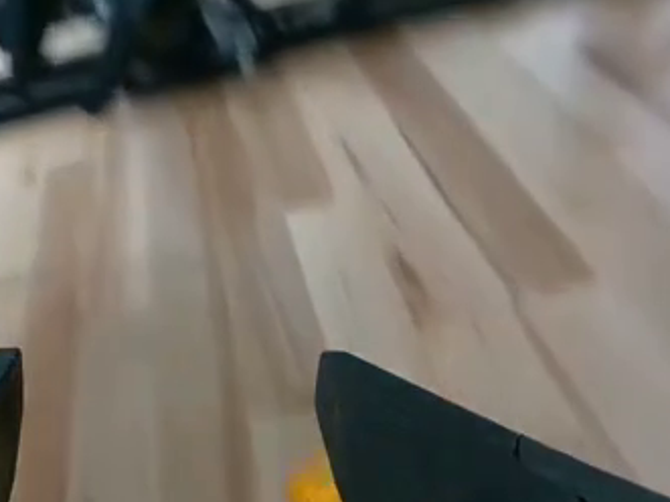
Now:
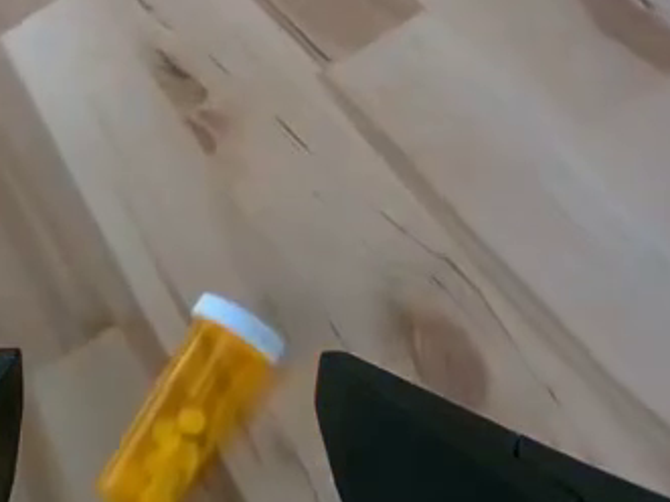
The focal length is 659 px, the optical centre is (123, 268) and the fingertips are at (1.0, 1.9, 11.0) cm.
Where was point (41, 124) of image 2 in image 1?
[300, 273]
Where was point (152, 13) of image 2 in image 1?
[399, 231]
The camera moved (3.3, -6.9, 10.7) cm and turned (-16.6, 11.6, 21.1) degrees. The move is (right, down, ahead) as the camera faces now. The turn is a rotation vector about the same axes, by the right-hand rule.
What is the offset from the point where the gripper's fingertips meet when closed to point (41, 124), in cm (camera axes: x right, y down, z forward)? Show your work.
Same point in image 1: (300, 273)
Lens distortion: small
With the camera's turn undone = (300, 273) rotated by (16.6, -11.6, -21.1) degrees = (124, 42)
Parallax in x = 124 - 41 = 83 px
Pixels from centre = 124 - 123 = 1 px
Depth = (focal length · move right - pixels from centre · move ahead) / parallax = (659 · 3.3 - 1 · 10.7) / 83 = (2174.7 - 10.7) / 83 = 2164 / 83 = 26.1 cm
Right of the camera = (x - centre x) · depth / focal length = (41 - 123) · 26.1 / 659 = -3.2 cm
Down from the camera = (y - centre y) · depth / focal length = (124 - 268) · 26.1 / 659 = -5.7 cm
From the fingertips = (right, down, depth) - fingertips = (-3.2, -5.7, 26.1) - (1.0, 1.9, 11.0) = (-4.2, -7.6, 15.1) cm
If I closed now, would that point be between the fingertips? no
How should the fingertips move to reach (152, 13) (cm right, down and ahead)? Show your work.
Same point in image 1: (399, 231)
Lens distortion: small
With the camera's turn undone = (399, 231) rotated by (16.6, -11.6, -21.1) degrees = (203, -35)
Parallax in x = 203 - 152 = 51 px
Pixels from centre = 203 - 123 = 80 px
Depth = (focal length · move right - pixels from centre · move ahead) / parallax = (659 · 3.3 - 80 · 10.7) / 51 = (2174.7 - 856) / 51 = 1318.7 / 51 = 25.9 cm
Right of the camera = (x - centre x) · depth / focal length = (152 - 123) · 25.9 / 659 = 1.1 cm
Down from the camera = (y - centre y) · depth / focal length = (13 - 268) · 25.9 / 659 = -10.0 cm
From the fingertips = (right, down, depth) - fingertips = (1.1, -10.0, 25.9) - (1.0, 1.9, 11.0) = (0.1, -11.9, 14.9) cm
If I closed now, would that point be between the fingertips? no
